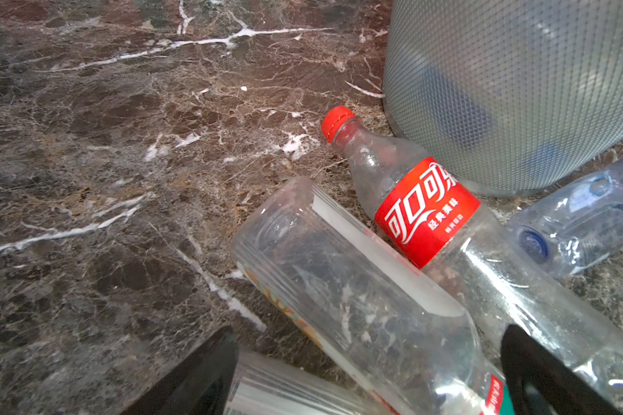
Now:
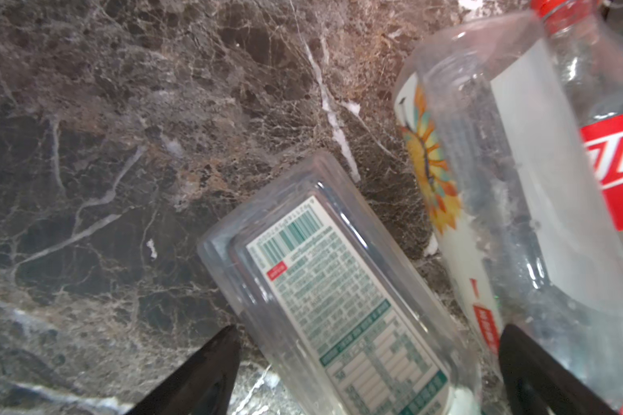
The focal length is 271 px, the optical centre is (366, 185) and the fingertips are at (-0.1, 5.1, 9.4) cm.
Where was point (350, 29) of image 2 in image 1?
[210, 216]
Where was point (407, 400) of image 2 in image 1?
out of view
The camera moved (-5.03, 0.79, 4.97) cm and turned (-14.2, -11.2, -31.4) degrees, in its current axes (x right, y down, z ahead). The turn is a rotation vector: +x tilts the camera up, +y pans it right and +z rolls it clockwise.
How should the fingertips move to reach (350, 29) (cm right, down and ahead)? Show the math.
Same point in image 1: (210, 216)
Lens distortion: small
Corrected for the turn = (210, 216) rotated by (14.2, 11.2, 31.4) degrees = (292, 84)
Parallax in x = 292 - 350 = -58 px
Pixels from centre = 292 - 366 = -74 px
Depth = (focal length · move right - pixels from centre · move ahead) / parallax = (271 · (-5.03) - (-74) · 4.97) / (-58) = (-1363.13 - (-367.78)) / (-58) = -995.35 / (-58) = 17.2 cm
Right of the camera ≈ -1.0 cm
Down from the camera ≈ -9.3 cm
Offset = (right, down, depth) - fingertips = (-1.0, -9.3, 17.2) - (-0.1, 5.1, 9.4) = (-0.9, -14.4, 7.8) cm
Is that point where the fingertips would close? no
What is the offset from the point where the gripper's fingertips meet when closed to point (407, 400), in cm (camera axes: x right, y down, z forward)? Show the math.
Same point in image 1: out of view, so can't triangulate
Estimated depth ≈ 8.2 cm
Right of the camera ≈ 1.3 cm
Down from the camera ≈ 6.2 cm
Offset = (right, down, depth) - fingertips = (1.3, 6.2, 8.2) - (-0.1, 5.1, 9.4) = (1.4, 1.1, -1.2) cm
Is that point where the fingertips would close? yes
